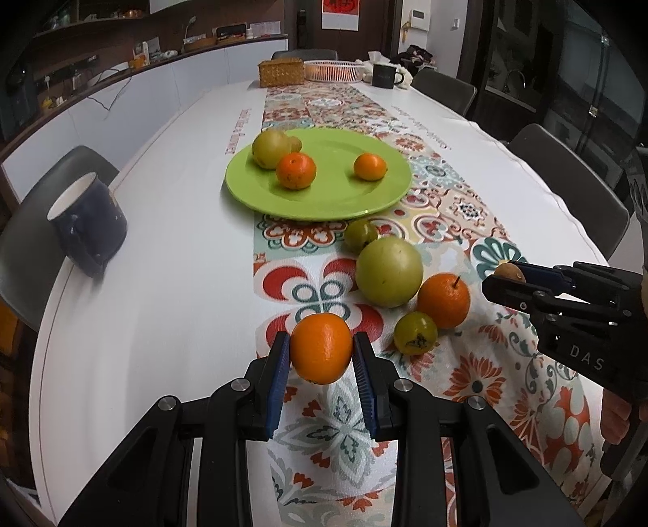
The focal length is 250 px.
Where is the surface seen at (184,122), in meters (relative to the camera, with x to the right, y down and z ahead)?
(-0.347, -0.387, 0.471)

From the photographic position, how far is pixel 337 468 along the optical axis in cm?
11.3

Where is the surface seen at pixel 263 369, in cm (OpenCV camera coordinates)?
(-2.1, 3.4, 8.5)

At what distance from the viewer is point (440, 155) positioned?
1.133 ft

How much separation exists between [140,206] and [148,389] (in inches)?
9.55

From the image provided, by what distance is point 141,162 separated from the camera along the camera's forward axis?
13.70 inches

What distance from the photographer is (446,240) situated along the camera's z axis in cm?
22.3

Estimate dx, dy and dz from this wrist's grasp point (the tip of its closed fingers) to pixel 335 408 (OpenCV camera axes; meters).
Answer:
(0.009, 0.046, 0.006)

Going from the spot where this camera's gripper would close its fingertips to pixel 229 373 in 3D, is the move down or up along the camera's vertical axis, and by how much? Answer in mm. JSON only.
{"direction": "down", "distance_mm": 29}

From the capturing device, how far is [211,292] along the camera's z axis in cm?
18.4

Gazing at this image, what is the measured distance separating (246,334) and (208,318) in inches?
1.32

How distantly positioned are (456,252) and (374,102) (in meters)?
0.535

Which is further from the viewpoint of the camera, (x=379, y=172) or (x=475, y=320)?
(x=379, y=172)

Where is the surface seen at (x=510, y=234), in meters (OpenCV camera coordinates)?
(0.231, -0.050, 0.237)

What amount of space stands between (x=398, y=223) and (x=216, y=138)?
359 millimetres

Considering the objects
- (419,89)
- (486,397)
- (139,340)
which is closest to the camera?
(486,397)

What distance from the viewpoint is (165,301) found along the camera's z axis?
0.177 metres

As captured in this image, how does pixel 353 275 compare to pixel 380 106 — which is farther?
pixel 380 106

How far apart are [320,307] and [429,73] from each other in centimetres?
106.6

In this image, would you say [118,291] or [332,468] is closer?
[332,468]

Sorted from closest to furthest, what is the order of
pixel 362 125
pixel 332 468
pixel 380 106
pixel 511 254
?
pixel 332 468, pixel 511 254, pixel 362 125, pixel 380 106

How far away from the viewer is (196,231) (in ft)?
0.740

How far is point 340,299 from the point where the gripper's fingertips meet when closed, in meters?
0.057

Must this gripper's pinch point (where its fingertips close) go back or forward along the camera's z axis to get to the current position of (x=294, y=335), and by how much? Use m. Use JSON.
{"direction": "back", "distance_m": 0.021}

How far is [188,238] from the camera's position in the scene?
220 millimetres

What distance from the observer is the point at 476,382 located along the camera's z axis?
141 millimetres

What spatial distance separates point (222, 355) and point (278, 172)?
18.2 centimetres
